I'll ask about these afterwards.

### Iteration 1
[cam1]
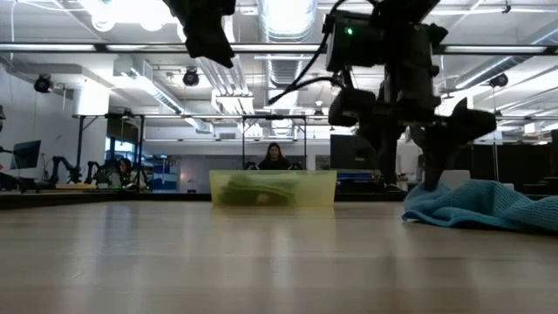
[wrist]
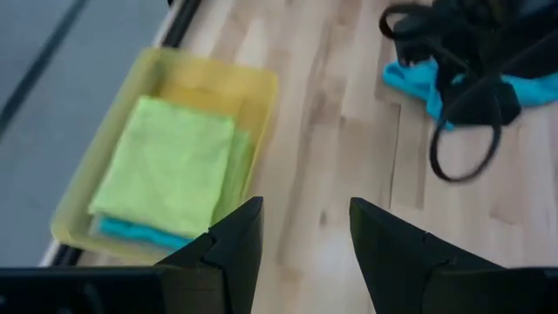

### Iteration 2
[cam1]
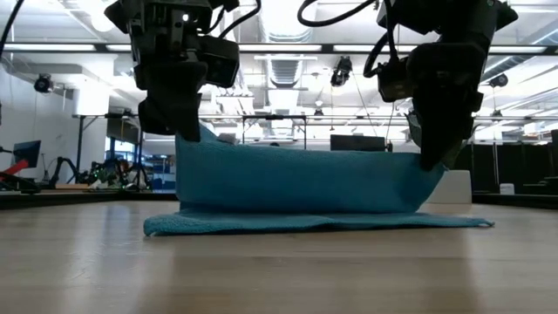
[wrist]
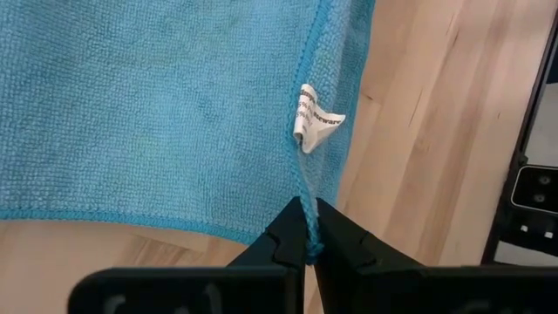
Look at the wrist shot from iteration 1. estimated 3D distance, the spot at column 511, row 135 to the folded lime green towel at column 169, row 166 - 19 inches
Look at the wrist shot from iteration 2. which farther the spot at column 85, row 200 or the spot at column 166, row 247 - the spot at column 166, row 247
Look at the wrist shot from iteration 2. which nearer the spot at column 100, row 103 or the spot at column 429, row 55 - the spot at column 100, row 103
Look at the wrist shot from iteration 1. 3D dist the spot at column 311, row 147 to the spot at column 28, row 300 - 15 inches
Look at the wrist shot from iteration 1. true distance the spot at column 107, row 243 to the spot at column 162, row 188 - 3 inches
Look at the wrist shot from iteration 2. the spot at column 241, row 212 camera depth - 6 inches
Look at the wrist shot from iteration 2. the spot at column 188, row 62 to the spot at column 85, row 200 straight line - 3 inches
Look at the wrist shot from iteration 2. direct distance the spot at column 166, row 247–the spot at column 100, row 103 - 3 inches
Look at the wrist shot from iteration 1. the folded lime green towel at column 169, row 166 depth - 13 inches
